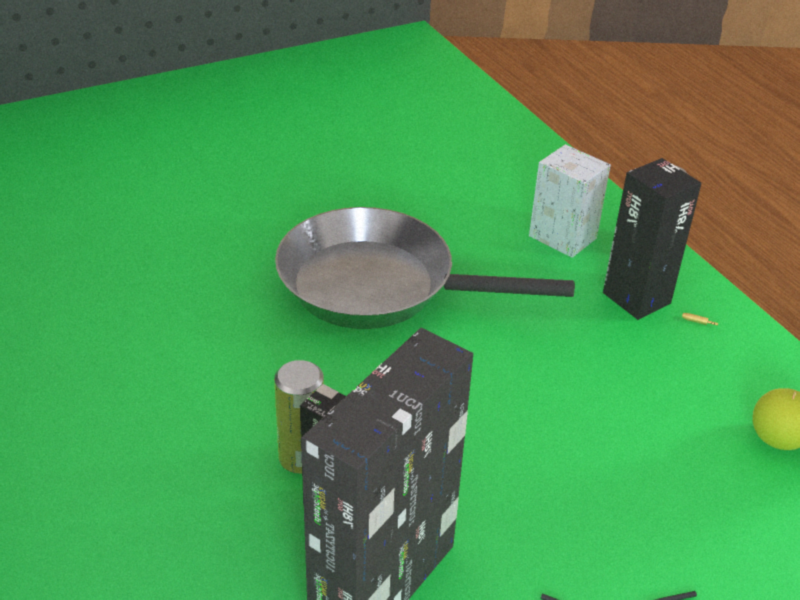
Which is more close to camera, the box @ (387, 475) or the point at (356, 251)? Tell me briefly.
Going with the box @ (387, 475).
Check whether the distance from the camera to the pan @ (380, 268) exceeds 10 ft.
No
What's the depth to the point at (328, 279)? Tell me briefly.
Its depth is about 4.9 ft.
